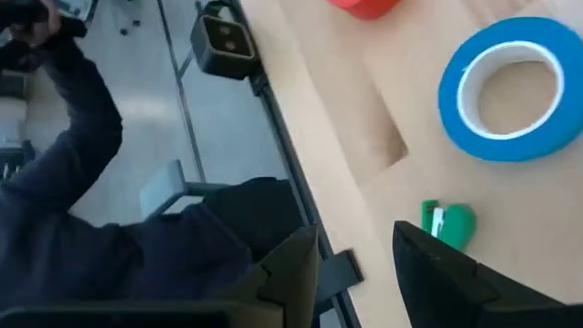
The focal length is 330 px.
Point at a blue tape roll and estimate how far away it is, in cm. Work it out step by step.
Pixel: (524, 39)
Opposite edges: (500, 22), (533, 157)
Size in the image = √((533 − 500)² + (157 − 22)²) = 139 px
True size ≈ 6.1 cm
Depth = focal length × true size ÷ size in the image = 330 × 6.1 ÷ 139 = 14.5 cm
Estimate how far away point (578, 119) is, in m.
0.127
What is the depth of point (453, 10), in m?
0.180
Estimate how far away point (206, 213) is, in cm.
73.9
